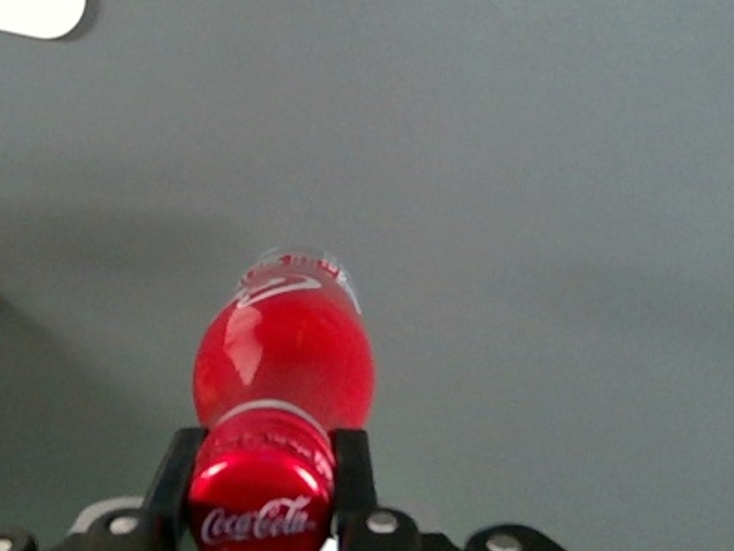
(1) I'd like the distance from the camera to the cap seen at 258,519. Answer in cm.
Solution: 12.7 cm
(2) which one is more distant the spot at 293,218 or the bottle seen at 282,353
Solution: the spot at 293,218
(3) Please tell me the depth of the spot at 20,362 as seen from the camera. Answer in cm.
Solution: 65.6 cm
(4) Between the cap seen at 258,519 and the bottle seen at 282,353, how far is it (cm)?
Solution: 5.2 cm
(5) What's the depth to the spot at 234,280 (cm)?
Solution: 63.5 cm
(6) Let me know the depth of the spot at 707,495. Answer in cm.
Solution: 75.8 cm
(7) Which is nearest the camera out of the spot at 251,219 and the spot at 375,446?
Solution: the spot at 251,219
